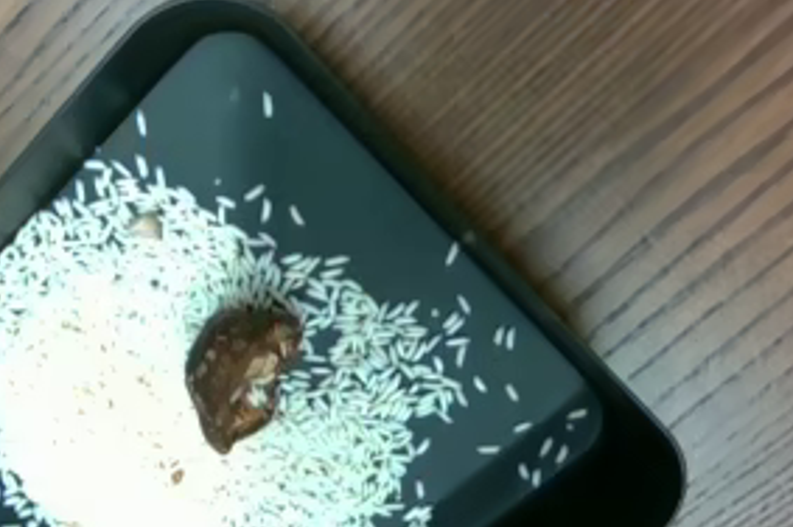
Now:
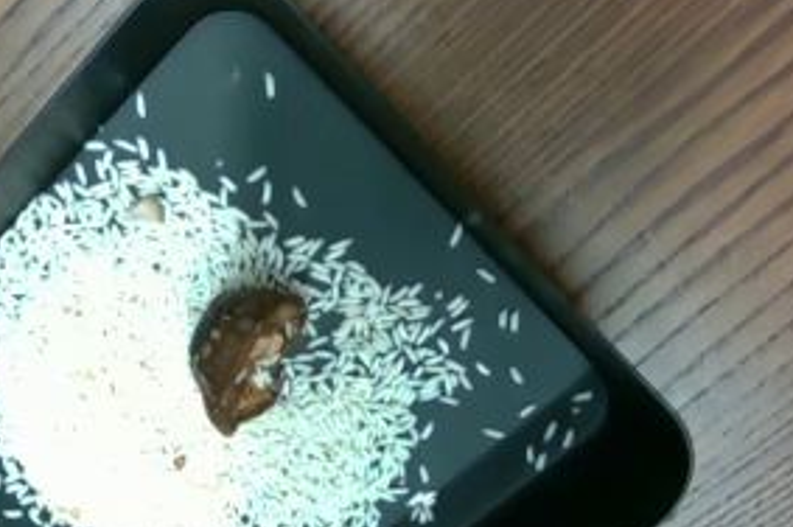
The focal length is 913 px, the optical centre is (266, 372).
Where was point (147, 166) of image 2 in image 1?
[145, 184]
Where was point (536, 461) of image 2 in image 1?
[531, 476]
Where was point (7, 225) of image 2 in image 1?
[7, 242]
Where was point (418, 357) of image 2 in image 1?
[414, 374]
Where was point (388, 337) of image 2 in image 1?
[384, 354]
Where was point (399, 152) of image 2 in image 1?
[395, 170]
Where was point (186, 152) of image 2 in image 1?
[184, 171]
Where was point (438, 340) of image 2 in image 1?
[434, 357]
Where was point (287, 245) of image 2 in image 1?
[284, 262]
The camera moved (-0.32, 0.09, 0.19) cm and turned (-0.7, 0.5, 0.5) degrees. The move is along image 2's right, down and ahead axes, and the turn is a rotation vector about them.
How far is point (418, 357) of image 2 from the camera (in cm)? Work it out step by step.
Same point in image 1: (414, 374)
Lens distortion: small
With the camera's turn undone = (414, 374) rotated by (0.7, -0.5, -0.5) degrees = (406, 362)
Shift in x = 406 - 418 = -12 px
Pixels from centre = 406 - 266 = 140 px
Depth = (focal length × move right - pixels from centre × move ahead) / shift = (913 × (-0.32) - 140 × 0.19) / (-12) = (-292.16 - 26.6) / (-12) = -318.76 / (-12) = 26.6 cm
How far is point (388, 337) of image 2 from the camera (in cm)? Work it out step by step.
Same point in image 1: (384, 354)
Lens distortion: small
With the camera's turn undone = (384, 354) rotated by (0.7, -0.5, -0.5) degrees = (376, 342)
Shift in x = 376 - 388 = -12 px
Pixels from centre = 376 - 266 = 110 px
Depth = (focal length × move right - pixels from centre × move ahead) / shift = (913 × (-0.32) - 110 × 0.19) / (-12) = (-292.16 - 20.9) / (-12) = -313.06 / (-12) = 26.1 cm
